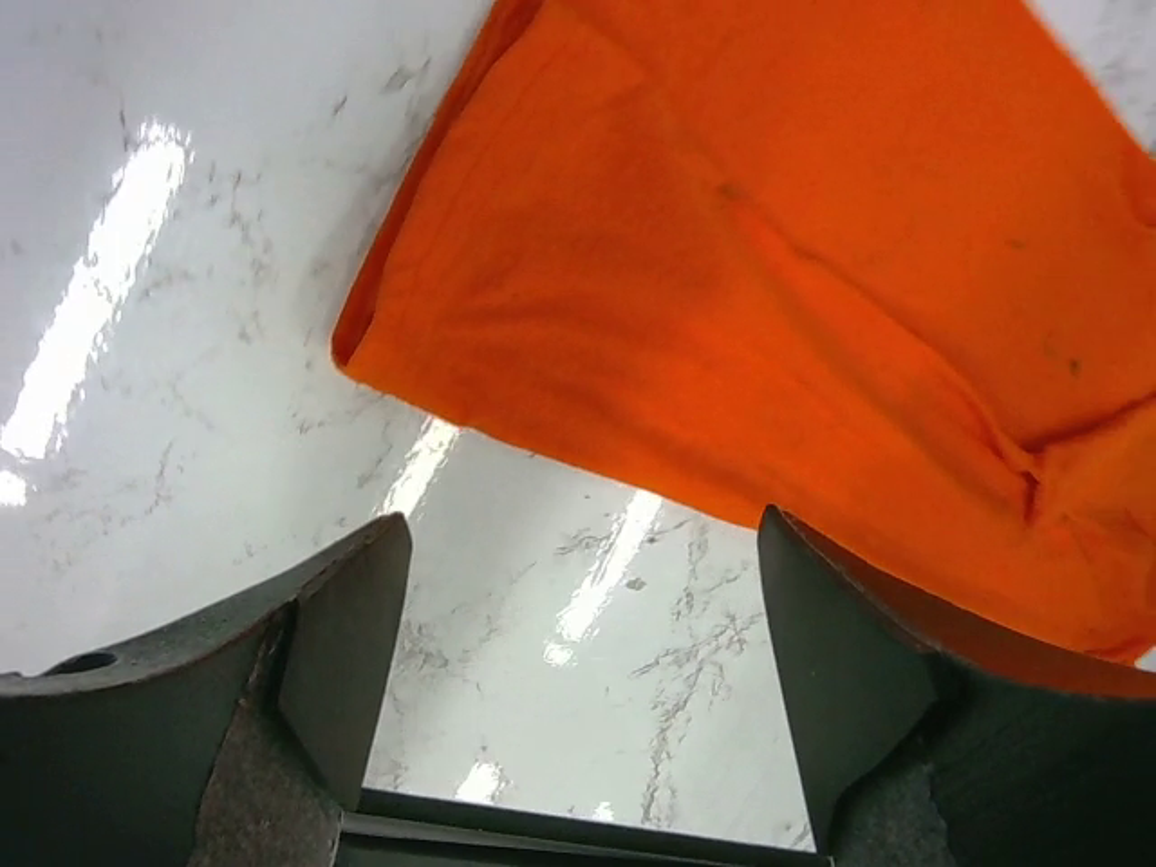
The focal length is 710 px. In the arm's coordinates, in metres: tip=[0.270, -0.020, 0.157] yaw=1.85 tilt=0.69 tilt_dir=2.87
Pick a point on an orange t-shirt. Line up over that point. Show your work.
Orange t-shirt: pixel (732, 257)
Where the gripper would land: (438, 384)
Gap right in the image ≈ 0.130 m
Gap up in the image ≈ 0.045 m
Image right, in the arm's axes = (cos(yaw), sin(yaw)) = (cos(1.85), sin(1.85)) = (-0.276, 0.961)
Image up, in the arm's axes = (-sin(yaw), cos(yaw)) = (-0.961, -0.276)
Move = gap right × image right + gap up × image up = 0.130 × (-0.276, 0.961) + 0.045 × (-0.961, -0.276) = (-0.079, 0.113) m
Goal = tip + move = (0.270, -0.020) + (-0.079, 0.113) = (0.191, 0.093) m
Length of the move = √((-0.079)² + 0.113²) = 0.138 m
Lined up to begin with (within 0.02 m)? 0.138 ≥ 0.02, so no
